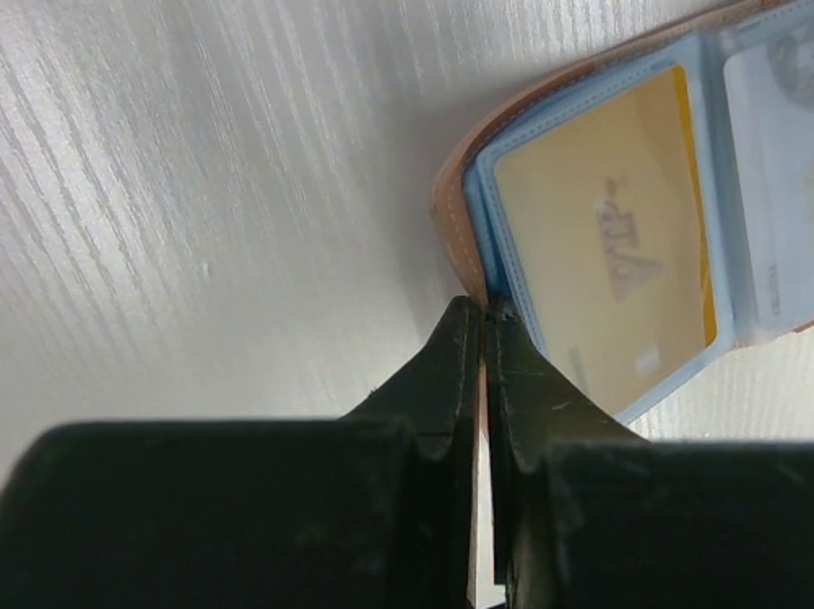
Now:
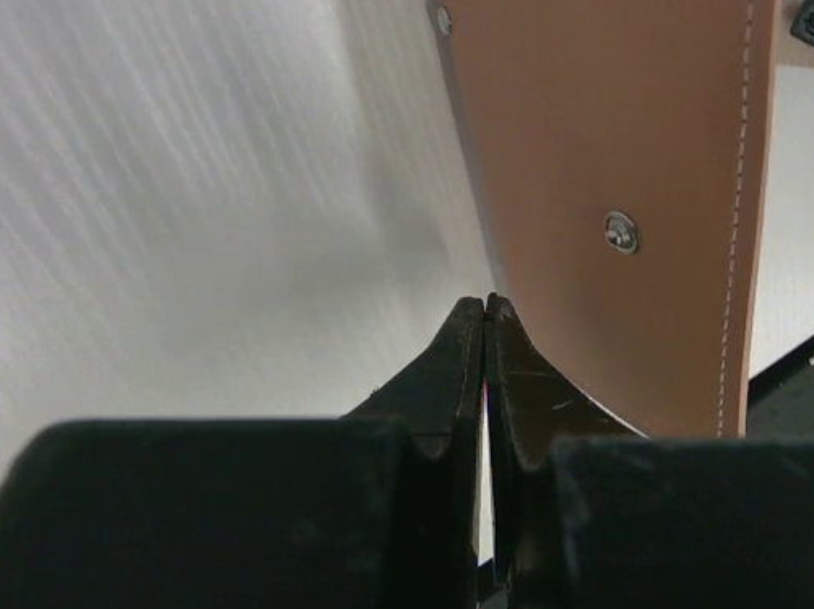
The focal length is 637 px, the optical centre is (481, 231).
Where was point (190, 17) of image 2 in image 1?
[508, 52]
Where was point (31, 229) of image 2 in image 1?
[347, 218]
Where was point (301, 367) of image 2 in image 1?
hidden
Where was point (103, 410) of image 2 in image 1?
[366, 368]
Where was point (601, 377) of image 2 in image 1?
hidden
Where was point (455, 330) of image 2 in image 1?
on the gripper
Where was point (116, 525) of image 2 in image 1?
on the gripper
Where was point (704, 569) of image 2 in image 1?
on the gripper
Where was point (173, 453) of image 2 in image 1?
on the gripper
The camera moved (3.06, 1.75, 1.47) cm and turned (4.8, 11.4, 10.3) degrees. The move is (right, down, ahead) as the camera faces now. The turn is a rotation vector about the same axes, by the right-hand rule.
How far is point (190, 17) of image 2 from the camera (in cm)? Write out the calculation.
In image 1: (508, 52)
Lens distortion: small
Corrected for the turn = (508, 52) rotated by (-4.8, -11.4, -10.3) degrees = (354, 115)
Disparity in x = 354 - 190 = 164 px
Pixels from centre = 354 - 481 = -127 px
Depth = (focal length × move right - pixels from centre × move ahead) / disparity = (637 × 3.06 - (-127) × 1.47) / 164 = (1949.22 - (-186.69)) / 164 = 2135.91 / 164 = 13.0 cm
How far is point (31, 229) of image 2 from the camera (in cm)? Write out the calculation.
In image 1: (347, 218)
Lens distortion: small
Corrected for the turn = (347, 218) rotated by (-4.8, -11.4, -10.3) degrees = (212, 310)
Disparity in x = 212 - 31 = 181 px
Pixels from centre = 212 - 481 = -269 px
Depth = (focal length × move right - pixels from centre × move ahead) / disparity = (637 × 3.06 - (-269) × 1.47) / 181 = (1949.22 - (-395.43)) / 181 = 2344.65 / 181 = 13.0 cm
